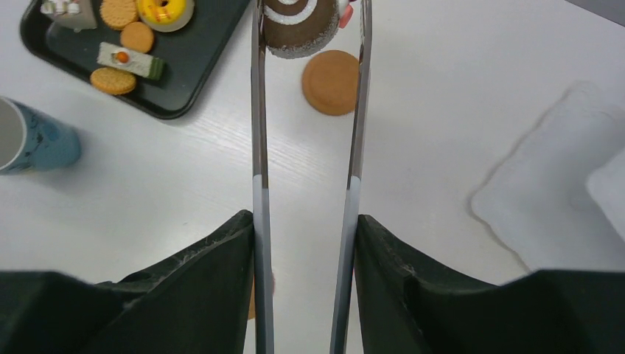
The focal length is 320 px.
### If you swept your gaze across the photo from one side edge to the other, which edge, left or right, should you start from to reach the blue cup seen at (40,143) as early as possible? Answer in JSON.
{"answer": "left"}

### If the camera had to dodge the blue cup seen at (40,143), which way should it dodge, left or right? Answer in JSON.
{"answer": "right"}

